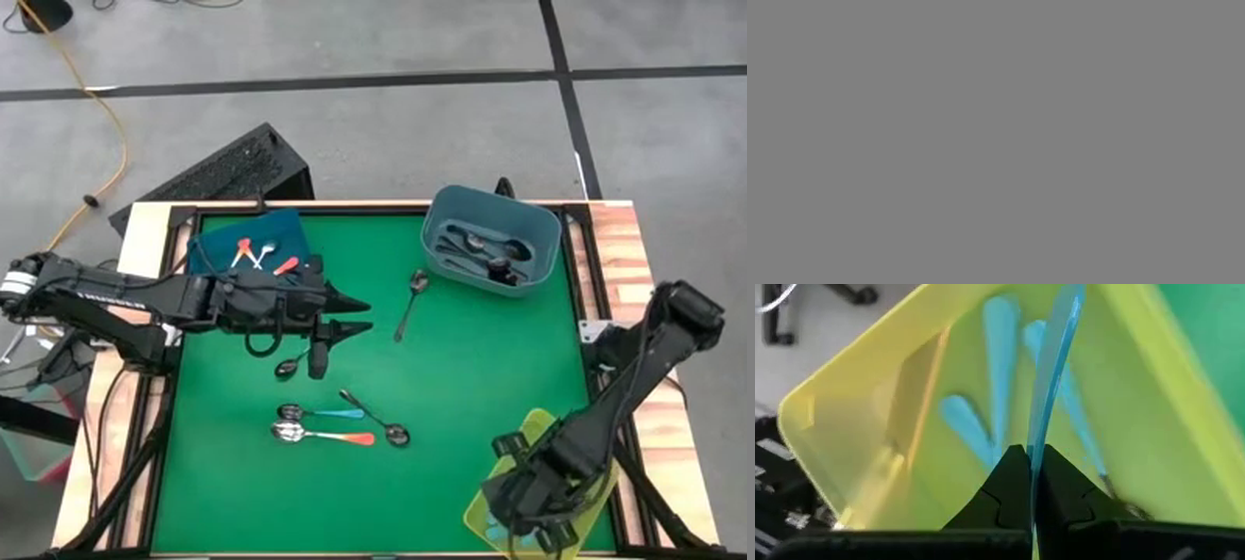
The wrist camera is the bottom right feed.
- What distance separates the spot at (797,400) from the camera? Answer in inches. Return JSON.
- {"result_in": 7.6}
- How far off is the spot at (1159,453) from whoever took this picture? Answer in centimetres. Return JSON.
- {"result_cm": 20.5}
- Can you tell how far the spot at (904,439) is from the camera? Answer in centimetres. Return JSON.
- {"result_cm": 24.5}
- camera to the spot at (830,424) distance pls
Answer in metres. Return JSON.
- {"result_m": 0.215}
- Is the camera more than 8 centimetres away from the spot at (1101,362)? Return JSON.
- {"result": true}
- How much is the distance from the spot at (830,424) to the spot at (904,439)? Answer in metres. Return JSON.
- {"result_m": 0.051}
